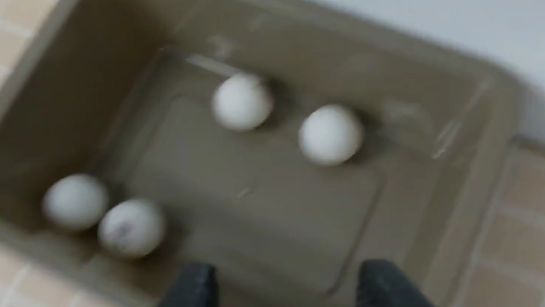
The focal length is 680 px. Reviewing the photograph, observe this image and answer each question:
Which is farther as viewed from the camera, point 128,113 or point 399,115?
point 128,113

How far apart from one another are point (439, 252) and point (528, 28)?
12.4 centimetres

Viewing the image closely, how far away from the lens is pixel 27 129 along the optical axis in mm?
430

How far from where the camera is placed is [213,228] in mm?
474

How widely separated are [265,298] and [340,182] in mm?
93

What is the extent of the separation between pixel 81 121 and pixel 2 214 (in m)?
0.084

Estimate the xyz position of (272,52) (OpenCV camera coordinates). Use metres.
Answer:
(0.000, -0.070, 0.465)

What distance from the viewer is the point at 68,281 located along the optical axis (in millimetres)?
386

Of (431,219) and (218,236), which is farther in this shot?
(218,236)

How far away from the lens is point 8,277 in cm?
49.3

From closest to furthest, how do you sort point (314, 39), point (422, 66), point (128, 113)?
point (422, 66), point (314, 39), point (128, 113)

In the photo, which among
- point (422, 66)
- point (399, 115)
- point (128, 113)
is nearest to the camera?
point (422, 66)

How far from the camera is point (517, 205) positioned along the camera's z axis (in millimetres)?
447

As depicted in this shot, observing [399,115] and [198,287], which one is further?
[399,115]

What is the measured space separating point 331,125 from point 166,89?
143mm

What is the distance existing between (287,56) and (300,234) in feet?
0.399

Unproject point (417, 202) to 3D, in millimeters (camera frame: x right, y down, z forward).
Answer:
(97, 33, 456)

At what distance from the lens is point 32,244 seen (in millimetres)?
397

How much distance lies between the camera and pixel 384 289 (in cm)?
10.2

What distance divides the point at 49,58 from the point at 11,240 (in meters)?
0.116

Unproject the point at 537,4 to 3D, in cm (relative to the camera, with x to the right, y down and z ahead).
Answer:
(12.3, -6.9, 31.5)

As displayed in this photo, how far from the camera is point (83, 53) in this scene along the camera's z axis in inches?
17.63

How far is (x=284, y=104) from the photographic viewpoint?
49.6 cm
